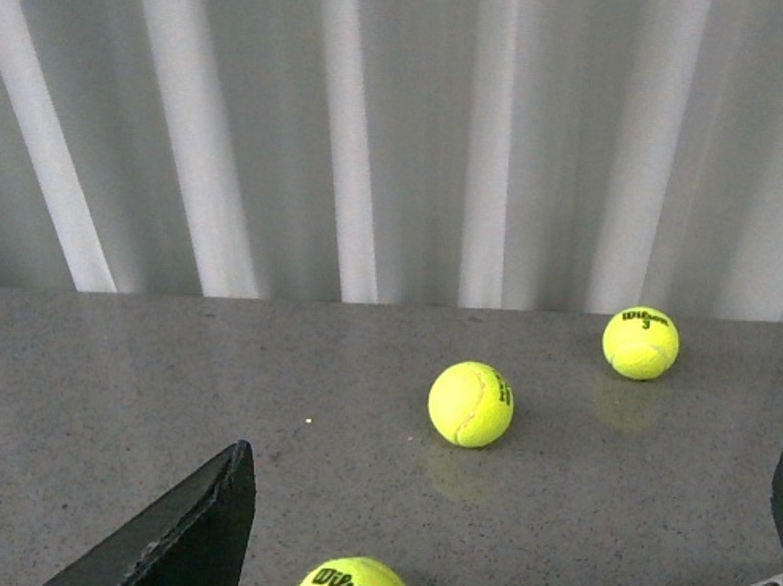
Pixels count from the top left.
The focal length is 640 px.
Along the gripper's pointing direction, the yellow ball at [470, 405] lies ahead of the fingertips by 312 millimetres.
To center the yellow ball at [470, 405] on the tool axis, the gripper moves 7 millimetres right and 216 millimetres down.
